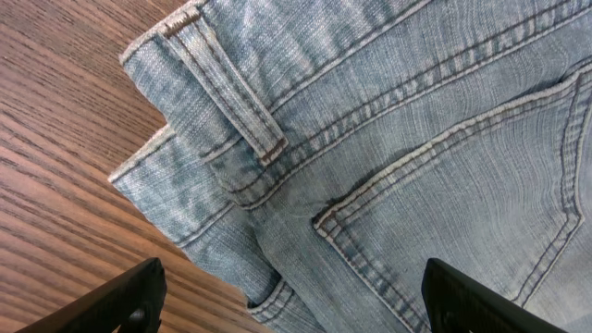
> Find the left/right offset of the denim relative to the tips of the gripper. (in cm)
right by 3 centimetres
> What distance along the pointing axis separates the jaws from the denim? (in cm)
4 centimetres
